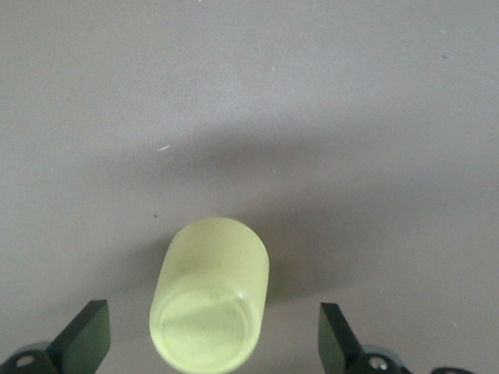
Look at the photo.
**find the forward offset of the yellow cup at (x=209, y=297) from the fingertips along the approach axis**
8 mm.

